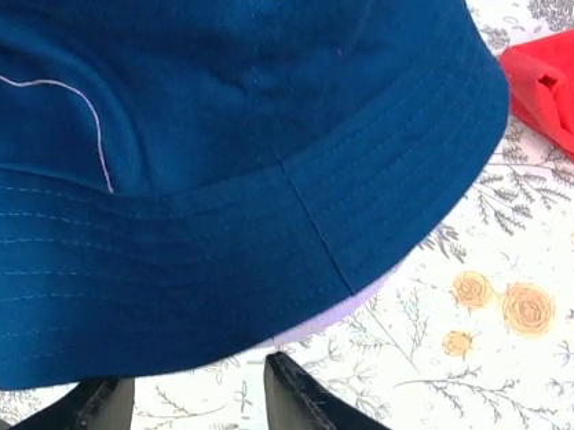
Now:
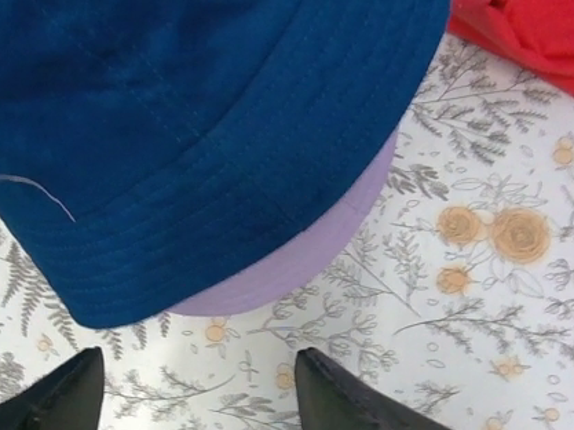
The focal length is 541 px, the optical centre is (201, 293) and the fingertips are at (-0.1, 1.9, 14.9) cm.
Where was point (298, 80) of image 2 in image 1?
[381, 139]
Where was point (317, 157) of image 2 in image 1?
[378, 220]
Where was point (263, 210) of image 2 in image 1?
[318, 258]
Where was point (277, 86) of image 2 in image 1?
[361, 137]
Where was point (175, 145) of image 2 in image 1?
[251, 162]
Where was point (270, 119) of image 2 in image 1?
[345, 166]
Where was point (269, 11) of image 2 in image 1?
[383, 62]
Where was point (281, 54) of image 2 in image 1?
[375, 108]
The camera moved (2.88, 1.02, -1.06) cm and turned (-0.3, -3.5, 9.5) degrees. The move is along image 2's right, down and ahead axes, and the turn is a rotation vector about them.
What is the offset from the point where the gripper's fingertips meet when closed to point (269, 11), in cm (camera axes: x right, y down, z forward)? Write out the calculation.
Same point in image 1: (383, 62)
Lens distortion: small
With the camera's turn undone = (383, 62) rotated by (0.3, 3.5, -9.5) degrees = (379, 24)
Parallax in x = 379 − 269 = 110 px
Pixels from centre = 379 − 201 = 178 px
Depth = (focal length × move right − pixels from centre × move ahead) / parallax = (541 × 2.88 − 178 × (-1.06)) / 110 = (1558.08 − (-188.68)) / 110 = 1746.76 / 110 = 15.9 cm
Right of the camera = (x − centre x) × depth / focal length = (269 − 201) × 15.9 / 541 = 2.0 cm
Down from the camera = (y − centre y) × depth / focal length = (11 − 293) × 15.9 / 541 = -8.3 cm
From the fingertips = (right, down, depth) − fingertips = (2.0, -8.3, 15.9) − (-0.1, 1.9, 14.9) = (2.1, -10.2, 1.0) cm
Between the fingers? no
